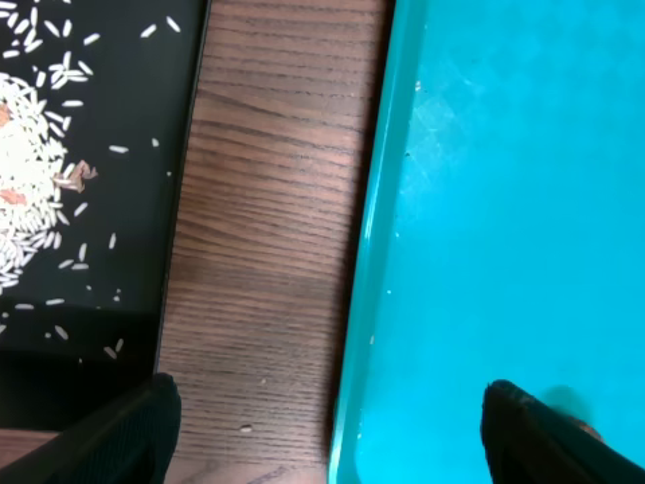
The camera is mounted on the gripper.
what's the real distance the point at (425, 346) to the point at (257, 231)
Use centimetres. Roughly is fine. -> 9 centimetres.
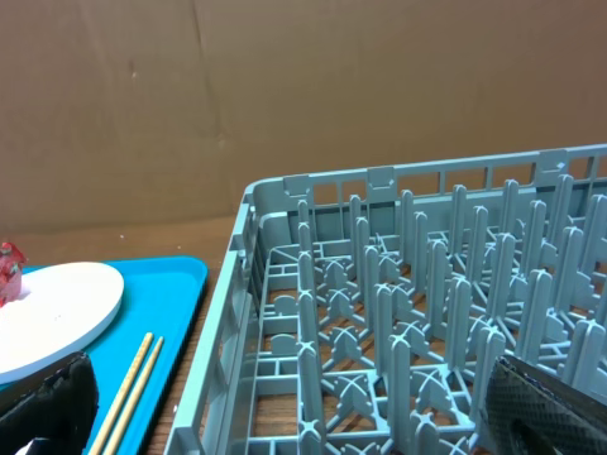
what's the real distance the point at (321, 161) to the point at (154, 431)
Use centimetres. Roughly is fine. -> 41 centimetres.
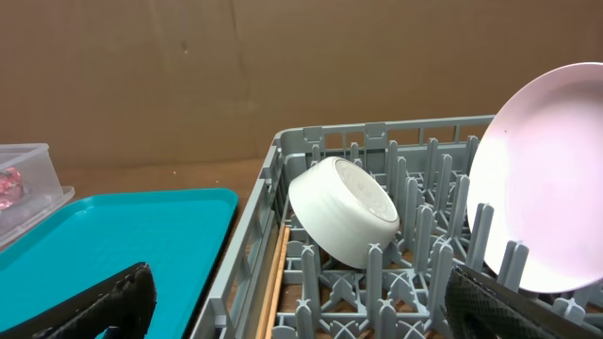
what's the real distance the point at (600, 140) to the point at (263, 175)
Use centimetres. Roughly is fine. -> 30 centimetres.
